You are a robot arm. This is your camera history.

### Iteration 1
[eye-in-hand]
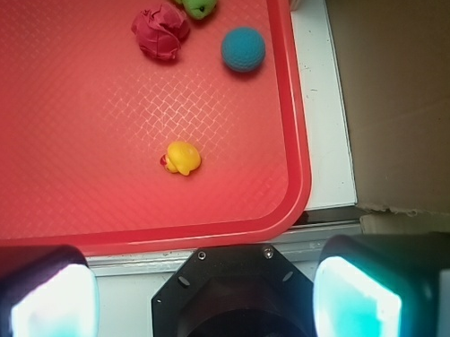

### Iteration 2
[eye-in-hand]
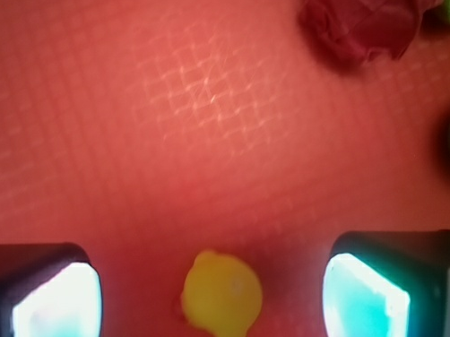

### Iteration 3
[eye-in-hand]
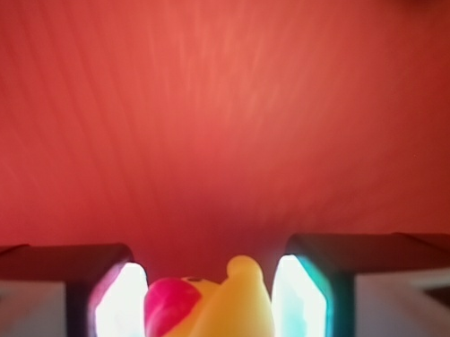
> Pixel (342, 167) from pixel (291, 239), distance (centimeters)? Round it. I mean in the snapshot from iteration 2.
Around 4 cm
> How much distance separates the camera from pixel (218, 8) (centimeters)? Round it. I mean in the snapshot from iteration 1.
Around 30 cm
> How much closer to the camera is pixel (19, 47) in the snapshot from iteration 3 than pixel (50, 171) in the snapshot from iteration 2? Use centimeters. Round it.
3 cm
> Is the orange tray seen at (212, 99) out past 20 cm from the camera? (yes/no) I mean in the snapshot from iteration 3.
No
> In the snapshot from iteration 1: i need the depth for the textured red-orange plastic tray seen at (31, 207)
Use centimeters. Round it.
Around 28 cm
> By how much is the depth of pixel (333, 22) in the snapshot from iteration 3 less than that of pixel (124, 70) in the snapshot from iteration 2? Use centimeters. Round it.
2 cm
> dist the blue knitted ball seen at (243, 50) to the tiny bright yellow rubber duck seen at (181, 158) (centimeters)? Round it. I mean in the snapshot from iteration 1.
Around 11 cm
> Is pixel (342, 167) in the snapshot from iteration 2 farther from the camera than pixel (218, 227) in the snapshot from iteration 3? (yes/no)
Yes
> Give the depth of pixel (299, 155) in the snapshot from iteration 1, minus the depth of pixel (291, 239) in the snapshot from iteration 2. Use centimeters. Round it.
14 cm
